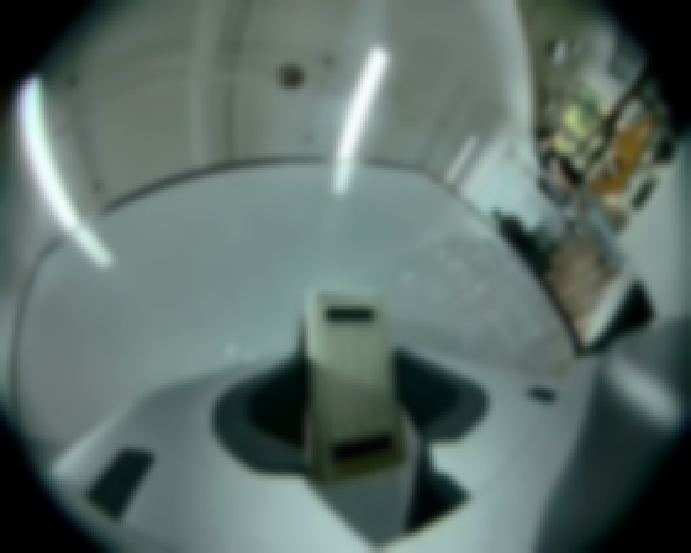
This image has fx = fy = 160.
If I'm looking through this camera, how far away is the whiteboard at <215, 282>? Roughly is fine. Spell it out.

One hundred twenty-five millimetres

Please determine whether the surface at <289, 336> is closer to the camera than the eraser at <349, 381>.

No

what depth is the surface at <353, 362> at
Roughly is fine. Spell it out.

Eighty-six millimetres

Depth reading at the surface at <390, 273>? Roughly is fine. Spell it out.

One hundred ninety millimetres

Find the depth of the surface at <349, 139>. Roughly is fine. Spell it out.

One thousand three hundred eighty-three millimetres

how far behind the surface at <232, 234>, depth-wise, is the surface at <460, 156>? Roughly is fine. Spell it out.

Three thousand seventy-four millimetres

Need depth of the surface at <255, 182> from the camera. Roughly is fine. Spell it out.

Two hundred thirty-three millimetres

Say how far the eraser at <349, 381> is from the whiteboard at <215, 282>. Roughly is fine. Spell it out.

One hundred forty millimetres

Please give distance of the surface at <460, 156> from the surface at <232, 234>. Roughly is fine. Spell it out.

Five thousand three hundred fifty-seven millimetres

